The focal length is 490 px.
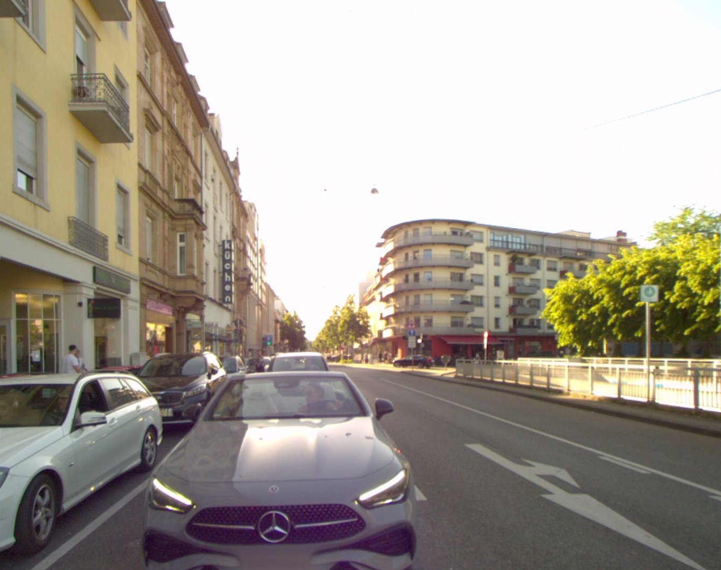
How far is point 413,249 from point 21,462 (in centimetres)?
6174

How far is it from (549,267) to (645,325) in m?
45.9

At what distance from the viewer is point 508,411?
13.5m

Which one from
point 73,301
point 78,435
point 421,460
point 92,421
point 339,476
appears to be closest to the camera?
point 339,476

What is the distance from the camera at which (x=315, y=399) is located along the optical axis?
4.98m

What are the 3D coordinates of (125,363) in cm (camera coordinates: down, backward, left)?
(287, -1696, 874)

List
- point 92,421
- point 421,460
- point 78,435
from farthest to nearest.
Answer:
1. point 421,460
2. point 92,421
3. point 78,435

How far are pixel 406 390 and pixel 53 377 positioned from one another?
13277 millimetres

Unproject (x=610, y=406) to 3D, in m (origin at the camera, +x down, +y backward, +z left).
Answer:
(3.49, -14.03, -6.91)

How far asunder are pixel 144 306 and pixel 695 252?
28.6 m

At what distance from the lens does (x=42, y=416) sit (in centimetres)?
583

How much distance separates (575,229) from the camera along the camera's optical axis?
82.3 meters

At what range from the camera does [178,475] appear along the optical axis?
3.08 metres

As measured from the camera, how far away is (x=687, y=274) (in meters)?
26.5

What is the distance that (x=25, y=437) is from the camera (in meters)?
4.25

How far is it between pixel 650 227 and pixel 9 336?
51671 mm

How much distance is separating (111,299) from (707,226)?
48.2m

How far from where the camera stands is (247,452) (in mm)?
3437

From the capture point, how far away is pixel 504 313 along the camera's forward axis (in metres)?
67.8

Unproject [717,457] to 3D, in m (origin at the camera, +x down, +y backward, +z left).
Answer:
(2.81, -8.07, -5.66)

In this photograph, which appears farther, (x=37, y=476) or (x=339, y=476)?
(x=37, y=476)

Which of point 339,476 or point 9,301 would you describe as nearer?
point 339,476

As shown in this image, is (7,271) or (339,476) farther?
(7,271)
